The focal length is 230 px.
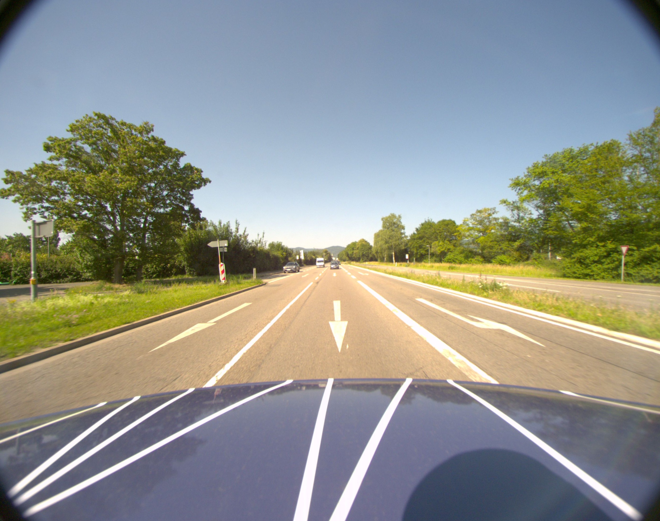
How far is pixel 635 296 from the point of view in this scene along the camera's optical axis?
1086cm

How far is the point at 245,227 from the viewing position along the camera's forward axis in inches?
1119

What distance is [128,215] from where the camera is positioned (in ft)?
48.6

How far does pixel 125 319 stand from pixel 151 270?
20.1 m

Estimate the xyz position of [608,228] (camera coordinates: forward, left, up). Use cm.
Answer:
(1829, -2192, 271)

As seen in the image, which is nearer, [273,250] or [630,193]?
[630,193]

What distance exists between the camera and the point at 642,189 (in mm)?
17230

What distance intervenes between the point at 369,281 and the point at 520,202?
3428 cm

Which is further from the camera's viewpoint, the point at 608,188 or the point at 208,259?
the point at 208,259

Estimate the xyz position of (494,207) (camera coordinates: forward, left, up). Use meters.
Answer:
(48.88, -34.37, 11.67)

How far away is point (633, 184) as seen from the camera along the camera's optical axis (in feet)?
55.8

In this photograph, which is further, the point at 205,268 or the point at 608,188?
the point at 205,268

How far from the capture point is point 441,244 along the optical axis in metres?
58.7

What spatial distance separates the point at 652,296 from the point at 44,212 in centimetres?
3295

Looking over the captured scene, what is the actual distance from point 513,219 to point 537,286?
3253 centimetres

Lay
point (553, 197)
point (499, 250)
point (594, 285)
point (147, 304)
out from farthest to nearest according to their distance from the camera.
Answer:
point (499, 250) > point (553, 197) > point (594, 285) > point (147, 304)

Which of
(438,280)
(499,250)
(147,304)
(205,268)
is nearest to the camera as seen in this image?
(147,304)

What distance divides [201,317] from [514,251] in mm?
48469

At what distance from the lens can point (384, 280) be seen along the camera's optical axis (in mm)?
18272

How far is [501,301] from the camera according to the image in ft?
25.8

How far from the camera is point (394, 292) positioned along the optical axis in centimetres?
1155

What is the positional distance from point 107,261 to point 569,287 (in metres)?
32.2

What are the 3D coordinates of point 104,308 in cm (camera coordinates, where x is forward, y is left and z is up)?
(770, 754, -151)
